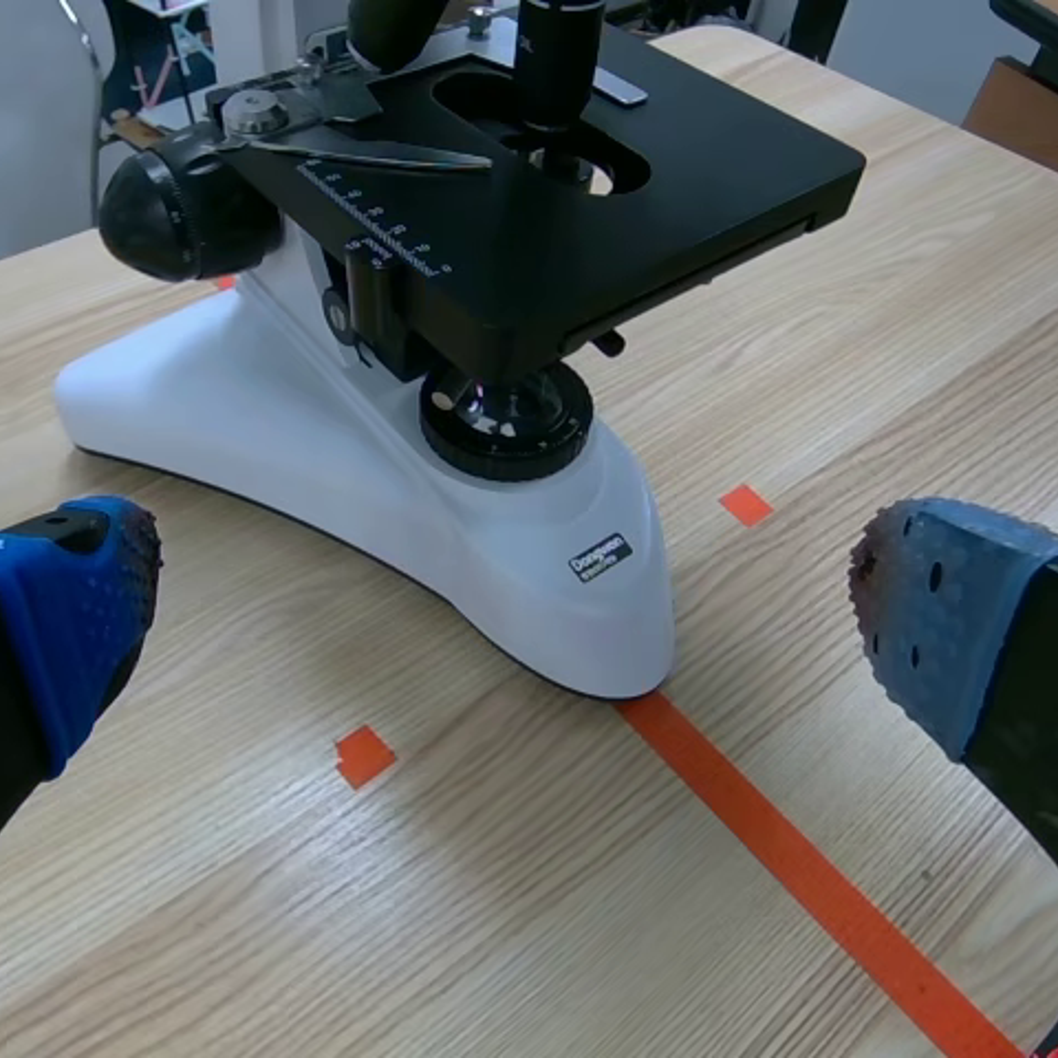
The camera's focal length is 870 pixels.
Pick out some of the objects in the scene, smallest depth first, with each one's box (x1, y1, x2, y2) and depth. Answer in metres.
- white and black microscope: [57, 0, 864, 699], 0.214 m
- orange tape strip: [622, 694, 1023, 1058], 0.284 m
- orange tape square: [335, 725, 397, 789], 0.326 m
- orange tape square: [721, 485, 774, 527], 0.407 m

